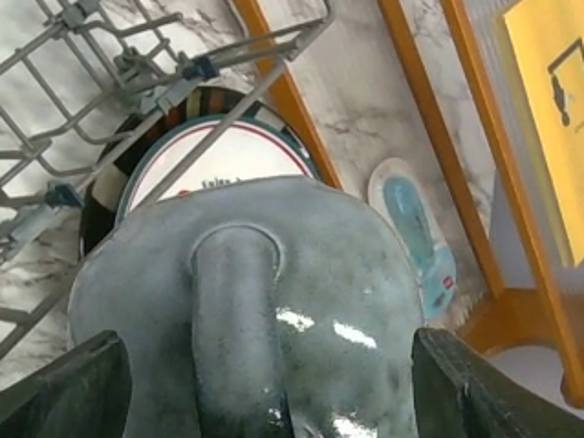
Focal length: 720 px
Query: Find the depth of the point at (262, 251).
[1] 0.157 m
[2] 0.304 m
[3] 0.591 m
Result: [1]
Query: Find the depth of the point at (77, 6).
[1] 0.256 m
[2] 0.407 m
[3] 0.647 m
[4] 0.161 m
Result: [2]
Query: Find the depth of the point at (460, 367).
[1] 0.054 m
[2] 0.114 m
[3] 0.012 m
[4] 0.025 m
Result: [2]
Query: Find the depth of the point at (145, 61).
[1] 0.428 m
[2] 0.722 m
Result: [1]
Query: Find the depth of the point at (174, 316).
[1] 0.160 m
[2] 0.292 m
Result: [1]
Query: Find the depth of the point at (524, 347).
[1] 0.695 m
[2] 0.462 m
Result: [1]
